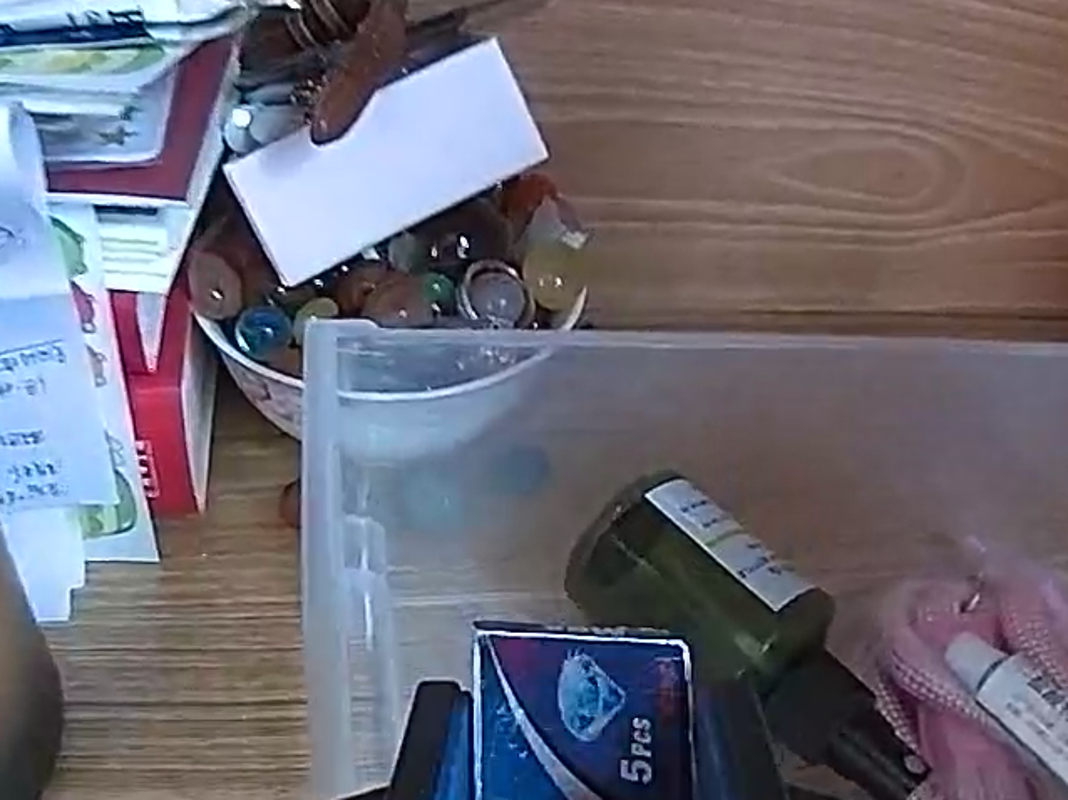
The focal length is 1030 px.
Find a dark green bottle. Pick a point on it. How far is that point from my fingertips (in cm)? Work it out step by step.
Where the fingertips would meet: at (586, 723), depth: about 13.1 cm
Dark green bottle: at (660, 556), depth: about 22.8 cm
Forward = object depth - fingertip depth = 22.8 - 13.1 = 9.7 cm
Right of the fingertips: about 1.6 cm
Down from the fingertips: about -1.2 cm
Straight-line distance = sqrt(forward^2 + right^2 + down^2) = sqrt(9.7^2 + 1.6^2 + (-1.2)^2) = 9.9 cm
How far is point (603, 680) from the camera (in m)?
0.118
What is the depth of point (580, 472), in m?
0.261
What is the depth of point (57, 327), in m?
0.198
